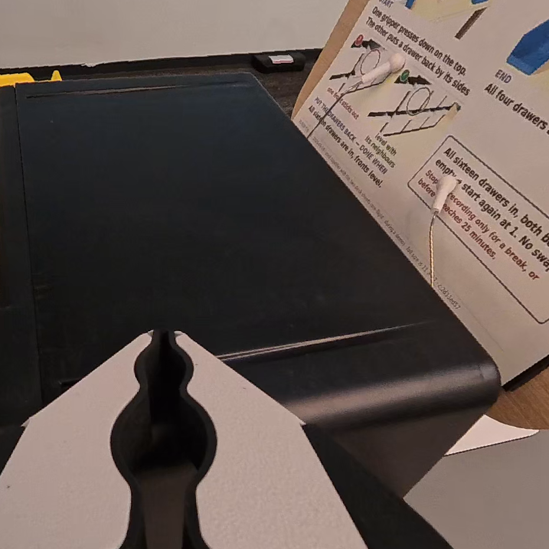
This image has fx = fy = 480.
Along the camera's viewing axis, point [494, 373] is 0.172 m out.
Comparing how far point [253, 457] and point [156, 443] are from the camera, the farther is point [156, 443].
Seen from the camera, point [484, 227] lies at a depth of 0.299 m.
The distance from the camera to point [22, 525] comes out to 0.061 m.
The camera depth at point [193, 254] is 0.190 m.
Point [473, 396] has a depth from the camera of 0.167 m.
Point [253, 457] lies at a distance from point [22, 525] of about 0.042 m.
